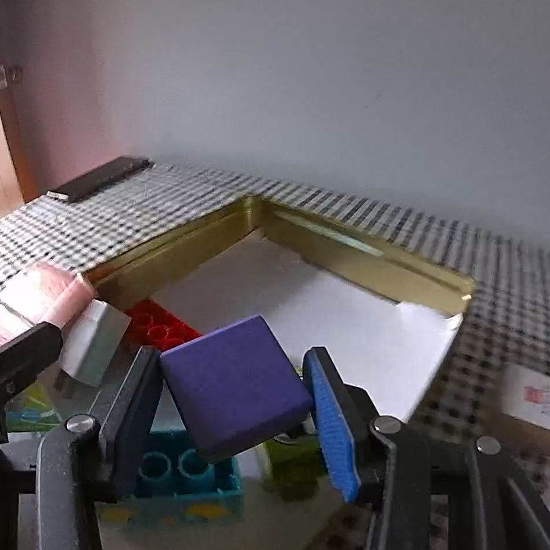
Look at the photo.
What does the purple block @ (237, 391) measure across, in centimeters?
3.7 cm
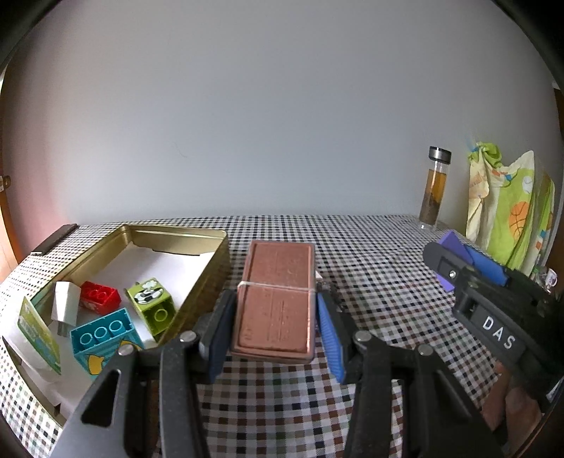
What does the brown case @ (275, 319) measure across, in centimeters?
4.1 cm
